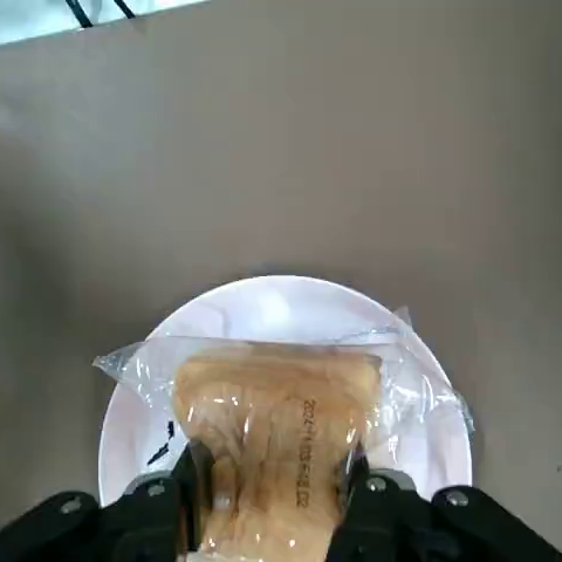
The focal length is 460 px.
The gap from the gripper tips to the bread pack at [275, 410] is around 0.014 m.
